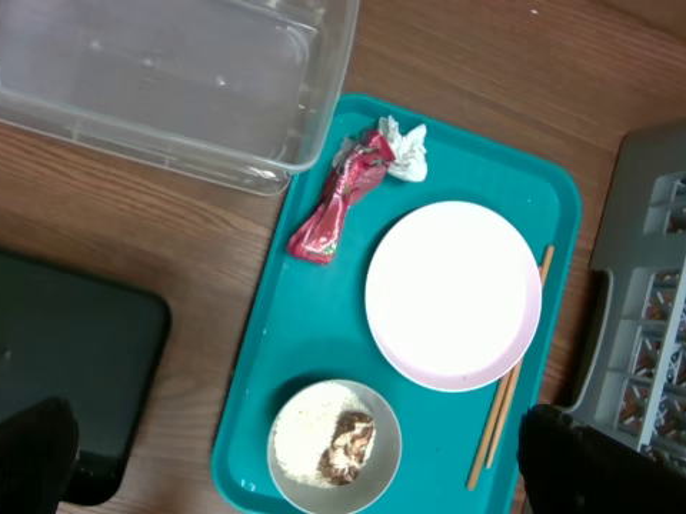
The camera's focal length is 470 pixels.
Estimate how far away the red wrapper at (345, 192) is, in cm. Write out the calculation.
True span: about 13.2 cm
Edge pixels: (304, 259), (381, 136)
Apparent span = sqrt((381 - 304)^2 + (259 - 136)^2) = 145 px
Depth = focal length * true span / apparent span = 470 * 13.2 / 145 = 42.8 cm
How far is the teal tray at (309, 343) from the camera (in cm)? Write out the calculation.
True span: about 30.3 cm
Edge pixels: (259, 291), (543, 365)
Apparent span = sqrt((543 - 259)^2 + (365 - 291)^2) = 293 px
Depth = focal length * true span / apparent span = 470 * 30.3 / 293 = 48.6 cm
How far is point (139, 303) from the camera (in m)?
0.427
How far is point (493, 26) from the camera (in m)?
0.500
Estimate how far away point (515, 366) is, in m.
0.482
